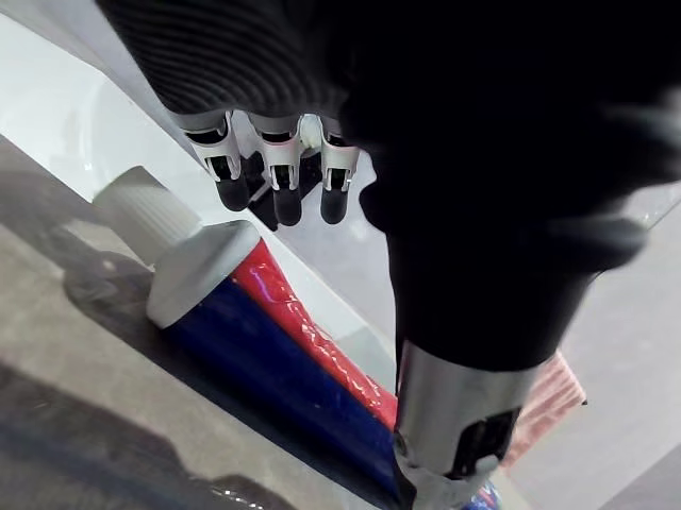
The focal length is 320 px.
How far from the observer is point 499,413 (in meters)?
0.072

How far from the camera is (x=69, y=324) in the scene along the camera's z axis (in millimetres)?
97

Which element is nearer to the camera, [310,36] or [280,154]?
[310,36]

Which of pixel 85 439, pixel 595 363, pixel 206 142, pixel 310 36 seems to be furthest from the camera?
pixel 595 363

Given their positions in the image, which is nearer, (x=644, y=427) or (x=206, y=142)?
(x=206, y=142)

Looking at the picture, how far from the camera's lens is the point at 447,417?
0.073 meters

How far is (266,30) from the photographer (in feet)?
0.190

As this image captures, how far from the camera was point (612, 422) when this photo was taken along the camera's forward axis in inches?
31.39

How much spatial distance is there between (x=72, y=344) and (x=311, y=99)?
0.096 m

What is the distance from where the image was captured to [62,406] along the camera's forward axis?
78 millimetres

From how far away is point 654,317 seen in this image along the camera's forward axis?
750 millimetres

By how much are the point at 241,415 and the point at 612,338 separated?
895 millimetres

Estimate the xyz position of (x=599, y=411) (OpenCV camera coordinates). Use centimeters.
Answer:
(60.4, 35.8, 77.8)

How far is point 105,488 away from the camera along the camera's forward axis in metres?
0.073

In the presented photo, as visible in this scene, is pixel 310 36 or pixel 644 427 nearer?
pixel 310 36

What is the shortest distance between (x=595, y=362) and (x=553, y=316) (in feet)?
2.901

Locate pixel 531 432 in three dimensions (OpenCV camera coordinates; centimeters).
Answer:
(39.5, 36.8, 70.1)

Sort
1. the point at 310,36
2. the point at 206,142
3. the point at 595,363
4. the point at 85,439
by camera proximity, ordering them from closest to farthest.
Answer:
the point at 310,36
the point at 85,439
the point at 206,142
the point at 595,363

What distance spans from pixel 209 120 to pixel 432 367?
0.103 metres

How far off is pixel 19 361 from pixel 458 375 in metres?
0.105

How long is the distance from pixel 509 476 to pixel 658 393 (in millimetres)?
446

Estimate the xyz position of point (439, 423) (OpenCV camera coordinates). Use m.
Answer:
(0.021, 0.037, 0.074)

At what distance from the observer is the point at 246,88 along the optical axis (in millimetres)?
73
